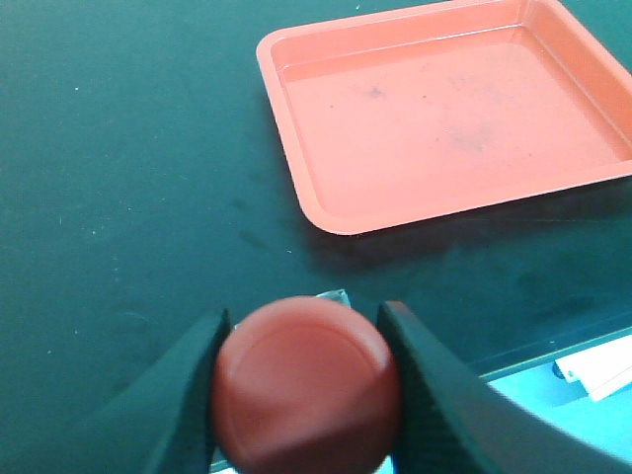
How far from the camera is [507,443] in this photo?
6.4cm

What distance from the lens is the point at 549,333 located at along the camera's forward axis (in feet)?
1.150

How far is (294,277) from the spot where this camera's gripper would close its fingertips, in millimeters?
259

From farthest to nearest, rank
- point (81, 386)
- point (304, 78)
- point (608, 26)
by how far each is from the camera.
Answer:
1. point (608, 26)
2. point (304, 78)
3. point (81, 386)

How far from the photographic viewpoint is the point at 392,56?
0.526 m

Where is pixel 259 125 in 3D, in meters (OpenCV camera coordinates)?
(-0.045, -0.087, 0.473)

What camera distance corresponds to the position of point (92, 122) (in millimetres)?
482

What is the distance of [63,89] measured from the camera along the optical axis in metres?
0.513

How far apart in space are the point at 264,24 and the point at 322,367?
544 millimetres

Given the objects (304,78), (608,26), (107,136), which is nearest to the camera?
(107,136)

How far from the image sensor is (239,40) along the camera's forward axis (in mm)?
554

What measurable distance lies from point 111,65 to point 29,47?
108mm

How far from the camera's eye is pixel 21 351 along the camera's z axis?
35.1 cm

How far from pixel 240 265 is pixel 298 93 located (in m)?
0.202

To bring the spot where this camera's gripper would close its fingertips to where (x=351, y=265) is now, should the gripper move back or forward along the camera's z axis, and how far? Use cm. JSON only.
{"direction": "forward", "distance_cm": 26.4}

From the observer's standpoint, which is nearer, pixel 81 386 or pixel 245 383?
pixel 245 383

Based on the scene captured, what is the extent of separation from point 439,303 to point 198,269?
18.7 centimetres

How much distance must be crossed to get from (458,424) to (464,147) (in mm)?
410

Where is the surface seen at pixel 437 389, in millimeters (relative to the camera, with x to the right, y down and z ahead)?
(21, 28, 79)

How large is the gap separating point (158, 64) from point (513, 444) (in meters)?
0.541

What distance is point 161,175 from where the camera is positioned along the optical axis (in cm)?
44.1

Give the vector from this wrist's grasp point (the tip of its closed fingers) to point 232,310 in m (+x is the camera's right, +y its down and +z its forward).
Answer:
(-0.055, 0.041, 0.245)

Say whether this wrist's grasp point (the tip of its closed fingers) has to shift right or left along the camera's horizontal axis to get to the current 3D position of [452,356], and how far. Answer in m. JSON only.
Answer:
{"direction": "right", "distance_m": 0.027}

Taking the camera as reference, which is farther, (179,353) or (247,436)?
(179,353)

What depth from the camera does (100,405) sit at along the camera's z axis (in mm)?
330

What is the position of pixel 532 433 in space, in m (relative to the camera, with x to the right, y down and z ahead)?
(0.031, 0.030, 0.067)
